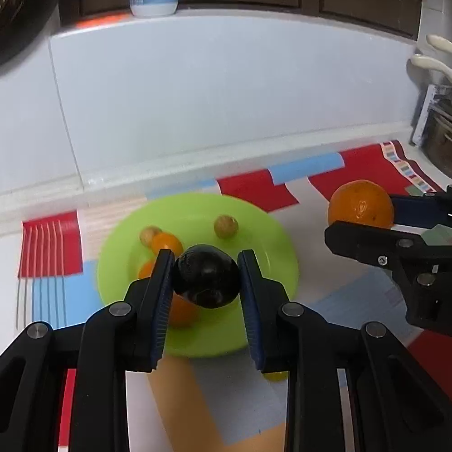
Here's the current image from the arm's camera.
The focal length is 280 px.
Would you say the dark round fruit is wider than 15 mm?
yes
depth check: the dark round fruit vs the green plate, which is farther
My answer is the green plate.
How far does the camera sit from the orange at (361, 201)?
It's about 132 mm away.
